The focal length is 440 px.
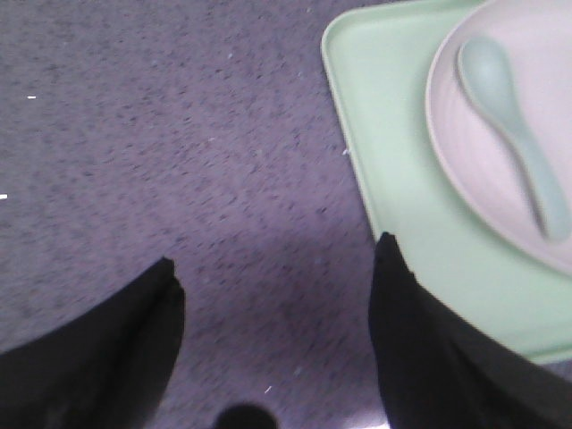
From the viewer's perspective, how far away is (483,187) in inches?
10.56

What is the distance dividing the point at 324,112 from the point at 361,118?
0.026 m

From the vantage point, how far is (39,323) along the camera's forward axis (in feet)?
0.879

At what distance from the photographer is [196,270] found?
274 millimetres

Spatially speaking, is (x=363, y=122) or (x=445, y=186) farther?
(x=363, y=122)

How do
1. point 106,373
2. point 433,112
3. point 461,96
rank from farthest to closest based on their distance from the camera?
point 461,96 > point 433,112 > point 106,373

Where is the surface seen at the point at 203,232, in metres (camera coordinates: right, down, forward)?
(-0.054, 0.025, 0.283)

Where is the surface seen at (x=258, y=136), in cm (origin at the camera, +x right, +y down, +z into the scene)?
(-2.0, -4.1, 30.6)

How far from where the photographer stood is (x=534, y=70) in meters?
0.309

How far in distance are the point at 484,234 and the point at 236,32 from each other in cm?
23.0

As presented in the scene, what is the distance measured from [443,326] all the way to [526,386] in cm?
1.9

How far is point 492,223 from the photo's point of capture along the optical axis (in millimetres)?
242

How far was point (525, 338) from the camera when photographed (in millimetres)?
250

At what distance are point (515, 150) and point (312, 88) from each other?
5.52 inches

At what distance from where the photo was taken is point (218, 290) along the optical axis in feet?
0.884

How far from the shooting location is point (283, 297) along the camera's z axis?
0.872 feet

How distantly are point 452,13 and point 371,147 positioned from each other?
0.422ft

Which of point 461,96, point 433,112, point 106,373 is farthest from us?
point 461,96

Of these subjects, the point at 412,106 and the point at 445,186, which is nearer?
the point at 445,186

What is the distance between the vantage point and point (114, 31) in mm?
344

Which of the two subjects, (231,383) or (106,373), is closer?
(106,373)

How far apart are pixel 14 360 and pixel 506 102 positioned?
0.298 m

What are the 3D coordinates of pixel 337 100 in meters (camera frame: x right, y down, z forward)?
(0.034, -0.064, 0.297)
